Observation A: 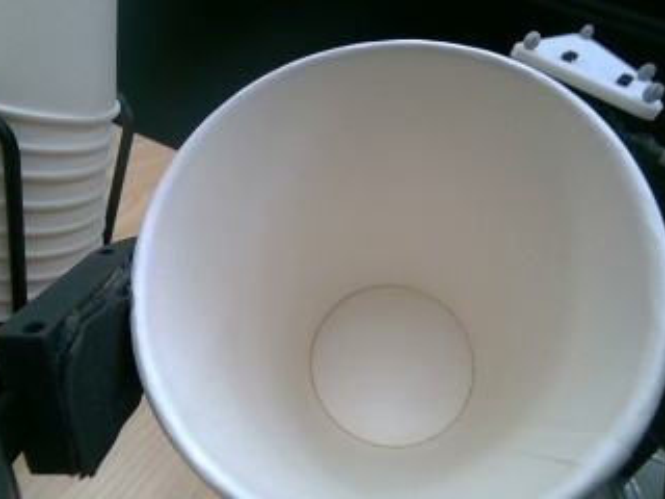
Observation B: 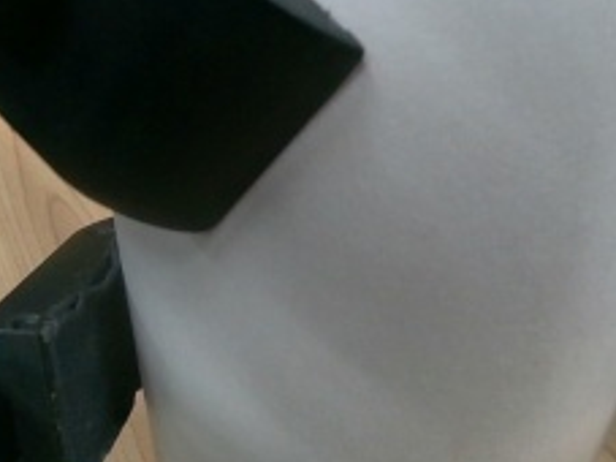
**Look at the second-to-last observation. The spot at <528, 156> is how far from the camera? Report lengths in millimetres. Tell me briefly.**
Estimated at 85 mm.

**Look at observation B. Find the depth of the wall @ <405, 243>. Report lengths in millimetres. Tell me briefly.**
Roughly 50 mm from the viewpoint.

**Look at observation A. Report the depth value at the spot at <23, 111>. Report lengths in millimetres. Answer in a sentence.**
The spot at <23, 111> sits about 182 mm away.

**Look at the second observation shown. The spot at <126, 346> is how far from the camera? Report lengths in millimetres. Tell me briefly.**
Maybe 80 mm.

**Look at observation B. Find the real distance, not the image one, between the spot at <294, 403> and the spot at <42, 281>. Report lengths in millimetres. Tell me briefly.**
36 mm

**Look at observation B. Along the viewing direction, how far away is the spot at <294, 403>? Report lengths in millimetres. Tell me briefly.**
63 mm.

